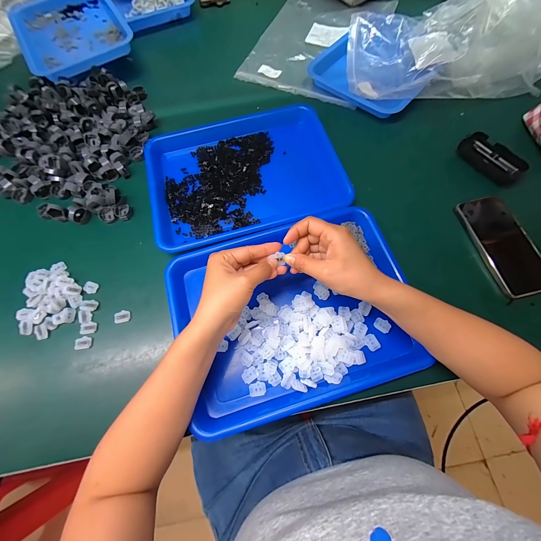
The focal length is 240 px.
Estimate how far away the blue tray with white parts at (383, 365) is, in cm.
34.4
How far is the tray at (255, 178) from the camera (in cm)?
42.8
